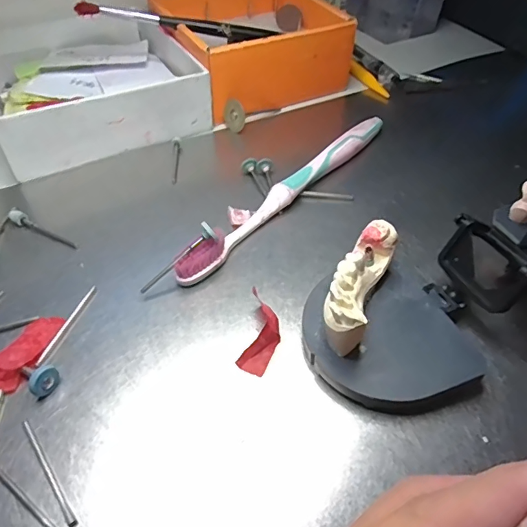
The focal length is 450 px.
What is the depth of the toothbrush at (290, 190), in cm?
25.6
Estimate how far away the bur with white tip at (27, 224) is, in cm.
23.7
